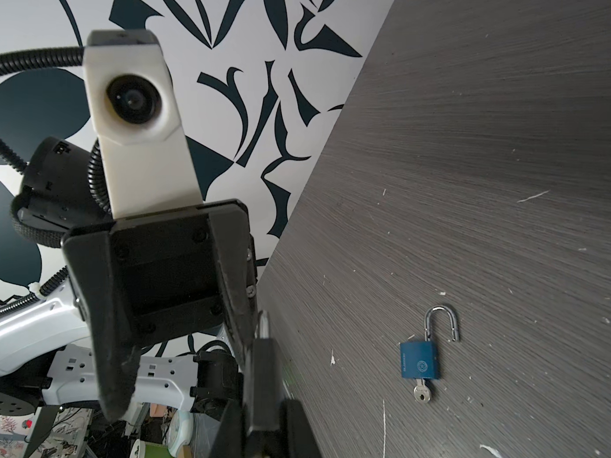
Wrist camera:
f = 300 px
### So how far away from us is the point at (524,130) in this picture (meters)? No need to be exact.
The point at (524,130) sits about 0.35 meters away.

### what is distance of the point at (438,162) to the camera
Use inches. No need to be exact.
It's 16 inches away.

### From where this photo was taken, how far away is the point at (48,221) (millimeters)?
182 millimeters.

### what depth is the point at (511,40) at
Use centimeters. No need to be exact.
Estimated at 40 centimeters.

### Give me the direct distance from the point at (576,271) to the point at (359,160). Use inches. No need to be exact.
I get 14 inches.

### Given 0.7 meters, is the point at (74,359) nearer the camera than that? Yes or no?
Yes.

